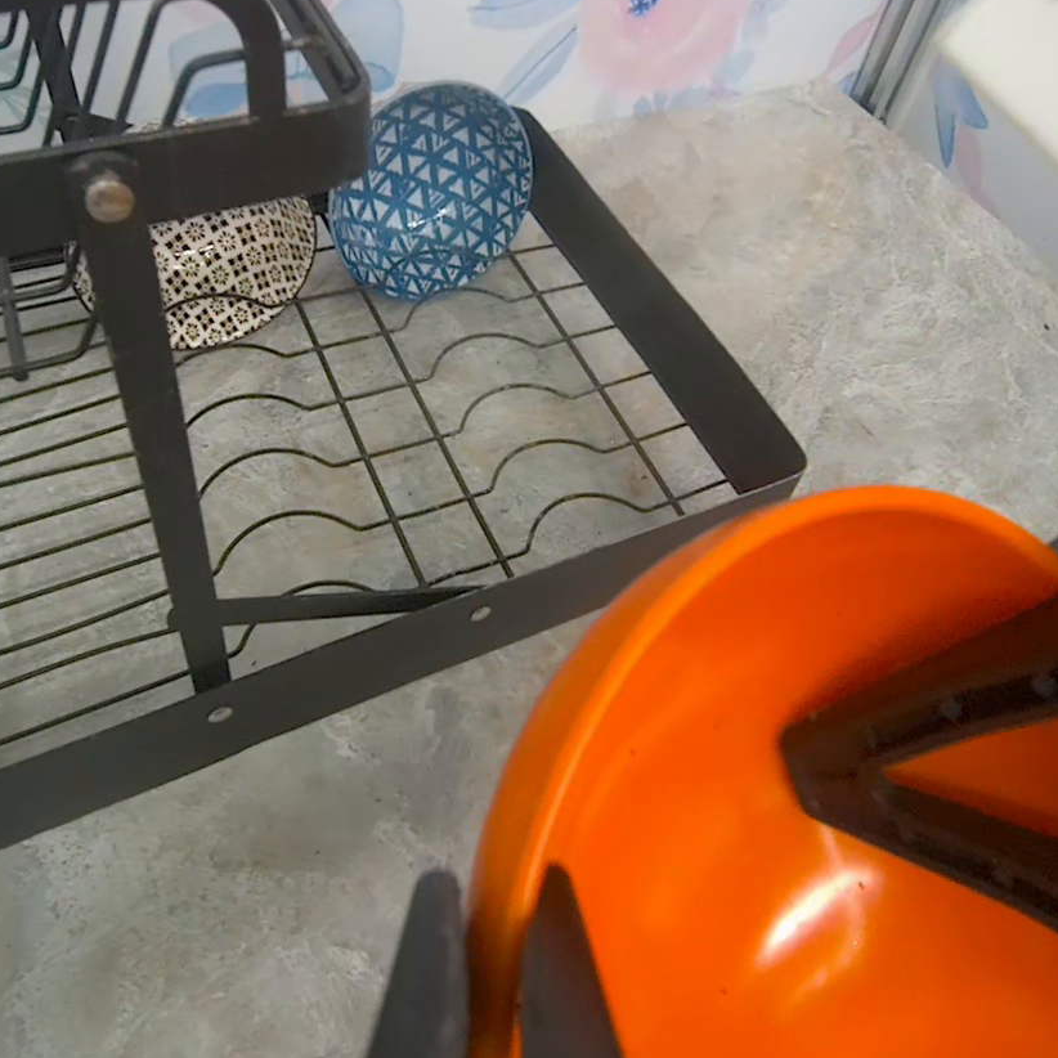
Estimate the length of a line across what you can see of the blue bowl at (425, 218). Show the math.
Physical span ~ 11.6 cm
Edge pixels: (382, 293), (488, 92)
Apparent span = sqrt((488 - 382)**2 + (293 - 92)**2) = 227 px
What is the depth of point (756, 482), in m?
0.398
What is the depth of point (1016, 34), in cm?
9.9
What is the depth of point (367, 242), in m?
0.489
